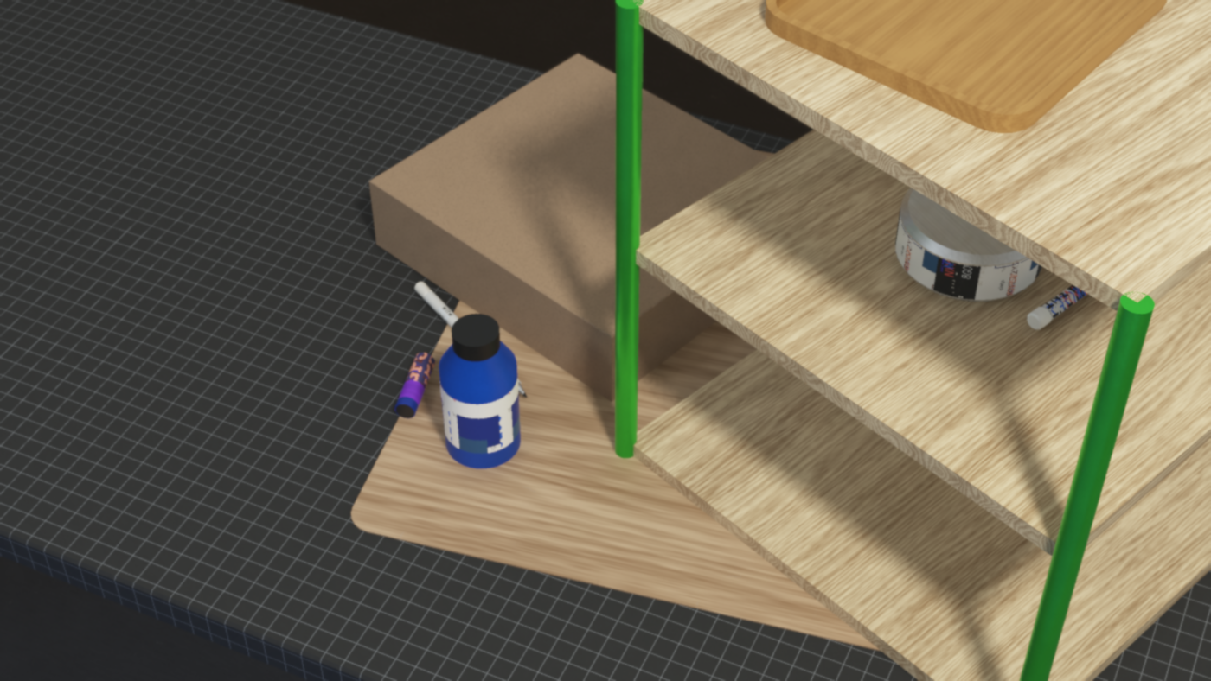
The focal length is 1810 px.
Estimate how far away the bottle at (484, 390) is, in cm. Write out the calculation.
True size ≈ 4.8 cm
Opposite edges: (441, 394), (517, 388)
Size in pixels = √((517 − 441)² + (394 − 388)²) = 76 px
Distance from the camera = focal length × true size / size in pixels = 1810 × 4.8 / 76 = 114.3 cm
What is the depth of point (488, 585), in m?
1.11
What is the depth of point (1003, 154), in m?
0.85
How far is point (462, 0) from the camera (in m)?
3.23
